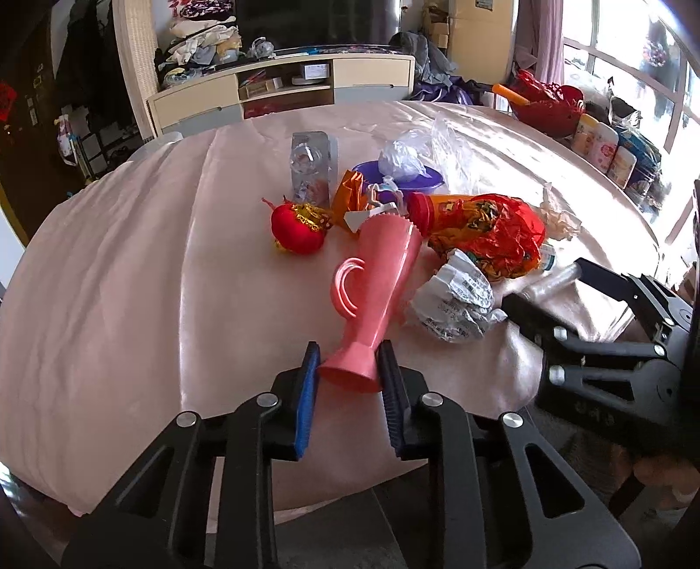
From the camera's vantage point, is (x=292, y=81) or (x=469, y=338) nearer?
(x=469, y=338)

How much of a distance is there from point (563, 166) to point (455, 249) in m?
0.371

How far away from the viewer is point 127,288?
0.490 feet

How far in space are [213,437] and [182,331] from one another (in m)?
0.085

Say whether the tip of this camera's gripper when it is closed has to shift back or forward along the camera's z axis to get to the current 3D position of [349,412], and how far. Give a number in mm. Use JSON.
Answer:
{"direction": "back", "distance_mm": 23}

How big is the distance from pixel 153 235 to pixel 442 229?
0.743ft

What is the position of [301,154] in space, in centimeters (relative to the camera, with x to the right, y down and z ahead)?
(-3.4, -8.8, 17.0)

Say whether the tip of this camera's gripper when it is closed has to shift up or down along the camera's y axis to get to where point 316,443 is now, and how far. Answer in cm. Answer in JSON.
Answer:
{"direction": "down", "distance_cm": 3.3}

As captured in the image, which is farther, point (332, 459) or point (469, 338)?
point (469, 338)

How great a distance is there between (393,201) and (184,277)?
14.4 centimetres

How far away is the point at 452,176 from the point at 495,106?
168.8cm

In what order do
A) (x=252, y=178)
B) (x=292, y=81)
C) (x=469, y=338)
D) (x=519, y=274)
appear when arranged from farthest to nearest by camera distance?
1. (x=292, y=81)
2. (x=252, y=178)
3. (x=519, y=274)
4. (x=469, y=338)

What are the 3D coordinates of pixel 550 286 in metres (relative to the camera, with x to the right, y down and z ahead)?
(0.132, 0.003, 0.142)

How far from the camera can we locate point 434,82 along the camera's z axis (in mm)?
1253

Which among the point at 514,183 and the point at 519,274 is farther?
the point at 514,183

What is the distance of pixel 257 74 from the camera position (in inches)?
41.64

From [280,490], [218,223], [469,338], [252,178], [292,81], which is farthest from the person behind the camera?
[292,81]

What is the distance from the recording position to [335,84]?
3.741 feet

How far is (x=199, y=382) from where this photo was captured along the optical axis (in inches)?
4.38

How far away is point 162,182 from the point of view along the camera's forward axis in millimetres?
251

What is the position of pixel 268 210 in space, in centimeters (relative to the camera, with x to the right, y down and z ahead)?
(-6.4, -5.6, 20.0)

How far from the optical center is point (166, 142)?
0.845m

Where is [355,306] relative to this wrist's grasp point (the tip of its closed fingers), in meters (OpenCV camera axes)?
(0.002, -0.024, -0.013)

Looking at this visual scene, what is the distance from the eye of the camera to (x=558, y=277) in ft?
0.473

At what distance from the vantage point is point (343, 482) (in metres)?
0.089

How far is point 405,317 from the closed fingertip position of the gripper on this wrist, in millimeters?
32
